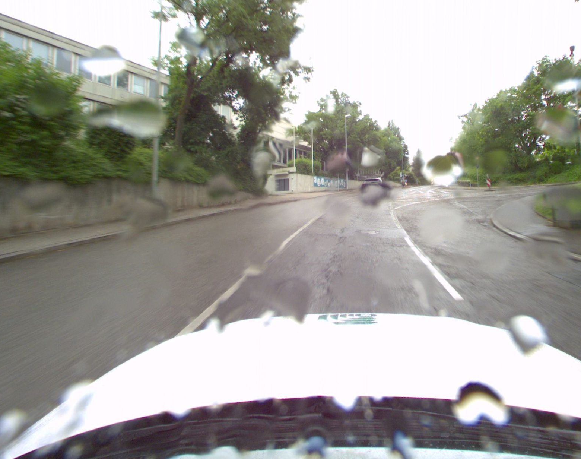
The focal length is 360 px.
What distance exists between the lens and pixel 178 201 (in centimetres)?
1779

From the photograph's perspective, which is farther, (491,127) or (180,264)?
(491,127)

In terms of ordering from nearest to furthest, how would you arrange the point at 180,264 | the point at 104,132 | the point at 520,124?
the point at 180,264 < the point at 104,132 < the point at 520,124

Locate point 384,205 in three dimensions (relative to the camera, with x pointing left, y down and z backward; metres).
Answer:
(-5.37, -1.33, -19.76)

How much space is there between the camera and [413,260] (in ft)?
22.7

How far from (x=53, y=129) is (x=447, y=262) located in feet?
35.4

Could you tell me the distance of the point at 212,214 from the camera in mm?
16118

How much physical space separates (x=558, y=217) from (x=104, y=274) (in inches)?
433

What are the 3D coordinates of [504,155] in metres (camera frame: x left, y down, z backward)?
(-24.04, -8.08, -36.81)

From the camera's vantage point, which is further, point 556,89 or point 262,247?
point 556,89

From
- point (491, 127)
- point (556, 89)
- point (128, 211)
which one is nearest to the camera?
point (128, 211)

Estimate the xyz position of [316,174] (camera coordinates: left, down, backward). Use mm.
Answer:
(-3839, -7588, -49838)

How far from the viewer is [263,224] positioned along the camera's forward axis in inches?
502

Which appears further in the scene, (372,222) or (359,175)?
(359,175)

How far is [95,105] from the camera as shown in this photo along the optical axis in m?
13.7

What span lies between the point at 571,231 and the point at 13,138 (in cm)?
1503

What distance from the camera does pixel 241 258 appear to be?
7.44 m

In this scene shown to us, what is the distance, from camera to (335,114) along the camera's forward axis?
53464 mm

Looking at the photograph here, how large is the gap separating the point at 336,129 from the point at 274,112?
27444 mm

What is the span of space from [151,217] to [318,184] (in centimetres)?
3647

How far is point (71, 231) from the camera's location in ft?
36.6

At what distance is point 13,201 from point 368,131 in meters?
49.1

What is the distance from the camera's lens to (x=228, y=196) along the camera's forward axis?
76.6 feet
